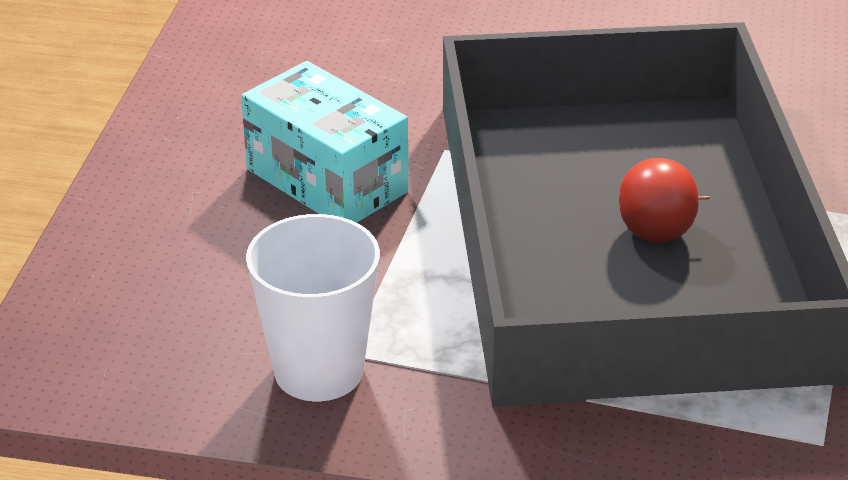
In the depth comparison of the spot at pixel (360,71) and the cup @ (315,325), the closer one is the cup @ (315,325).
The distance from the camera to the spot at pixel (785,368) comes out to 4 ft.
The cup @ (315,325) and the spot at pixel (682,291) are 1 ft apart.
